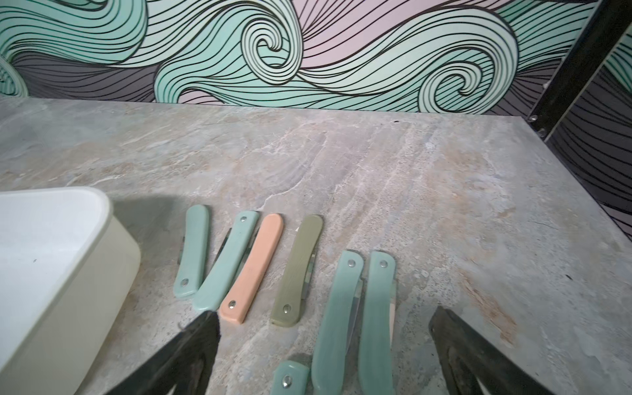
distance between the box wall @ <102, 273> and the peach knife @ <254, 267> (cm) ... 10.3
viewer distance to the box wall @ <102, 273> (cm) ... 15.9
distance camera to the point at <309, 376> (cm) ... 14.8
